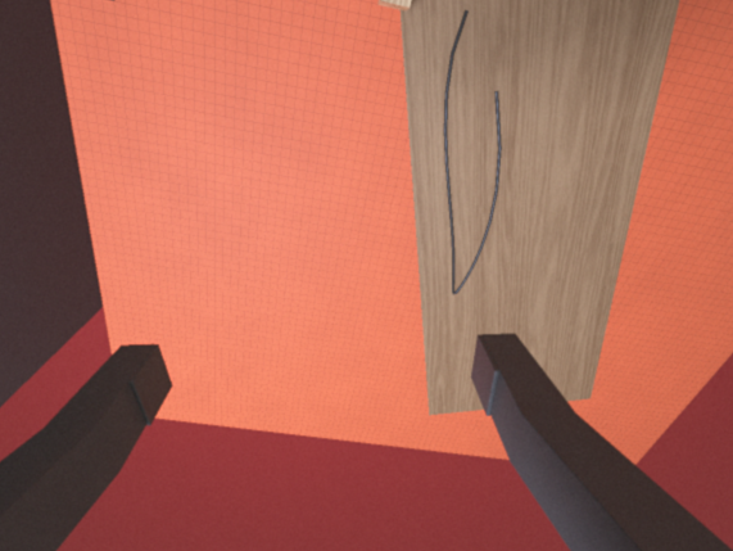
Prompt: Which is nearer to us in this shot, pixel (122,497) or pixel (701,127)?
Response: pixel (701,127)

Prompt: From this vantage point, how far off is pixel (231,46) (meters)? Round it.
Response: 0.31 m

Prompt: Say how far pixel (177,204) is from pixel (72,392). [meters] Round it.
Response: 1.93 m

